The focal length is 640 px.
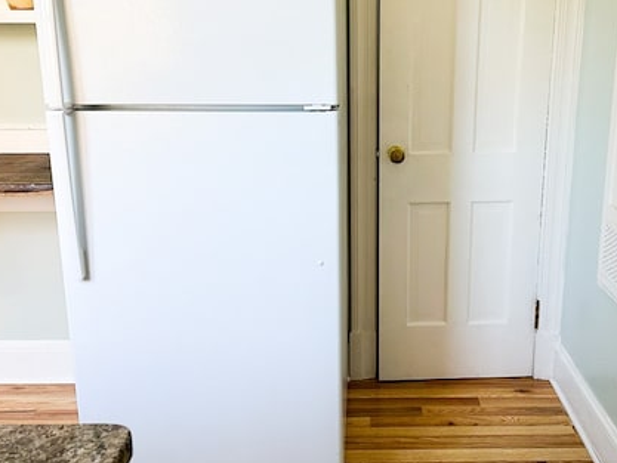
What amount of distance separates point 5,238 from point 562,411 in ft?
7.25

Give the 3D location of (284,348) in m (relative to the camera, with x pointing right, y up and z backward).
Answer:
(-0.06, -0.32, -1.83)

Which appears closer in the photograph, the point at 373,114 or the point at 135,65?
the point at 135,65

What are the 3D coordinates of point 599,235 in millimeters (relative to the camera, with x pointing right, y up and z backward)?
(933, -15, -1998)

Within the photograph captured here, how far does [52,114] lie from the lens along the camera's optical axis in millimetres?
1688

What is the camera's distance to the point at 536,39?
219cm

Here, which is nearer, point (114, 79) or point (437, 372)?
point (114, 79)

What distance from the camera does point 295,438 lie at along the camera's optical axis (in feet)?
6.27

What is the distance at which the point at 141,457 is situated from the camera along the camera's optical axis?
1976 millimetres

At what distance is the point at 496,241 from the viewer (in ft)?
7.97

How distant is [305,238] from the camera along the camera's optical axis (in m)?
1.74

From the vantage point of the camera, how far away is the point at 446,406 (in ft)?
7.99

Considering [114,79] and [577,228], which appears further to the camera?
[577,228]

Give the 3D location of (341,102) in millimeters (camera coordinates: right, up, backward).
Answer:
(91, 359, -1769)

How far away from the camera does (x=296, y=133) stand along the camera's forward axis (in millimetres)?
1663

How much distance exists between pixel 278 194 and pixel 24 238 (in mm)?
1338

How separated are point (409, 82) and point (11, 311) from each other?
5.88ft

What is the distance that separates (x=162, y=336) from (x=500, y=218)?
1305mm

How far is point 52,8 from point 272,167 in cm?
67

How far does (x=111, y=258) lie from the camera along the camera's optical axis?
1.81 metres

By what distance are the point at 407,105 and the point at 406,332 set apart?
0.89m
